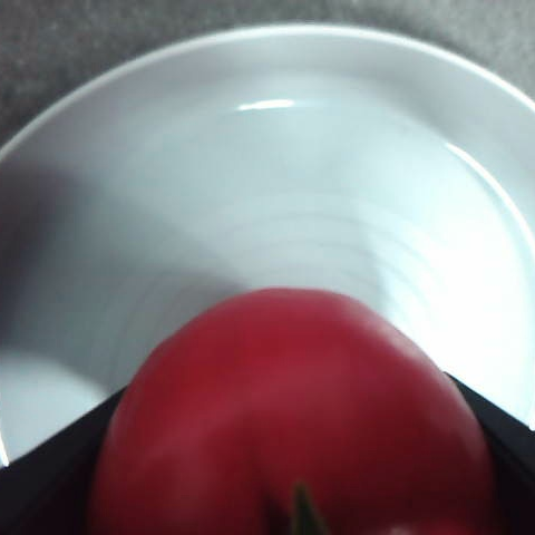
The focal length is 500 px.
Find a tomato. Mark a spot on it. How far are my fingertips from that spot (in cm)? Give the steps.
Where the fingertips would meet: pixel (299, 389), depth ≈ 12.3 cm
Tomato: pixel (293, 417), depth ≈ 7.5 cm
Forward = object depth − fingertip depth = 7.5 − 12.3 = -4.8 cm
Right of the fingertips ≈ -0.1 cm
Down from the fingertips ≈ -0.7 cm
Straight-line distance = √(forward² + right² + down²) = √((-4.8)² + (-0.1)² + (-0.7)²) = 4.9 cm
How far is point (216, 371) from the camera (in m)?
0.080
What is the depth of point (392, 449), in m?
0.075
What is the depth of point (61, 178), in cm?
11.2
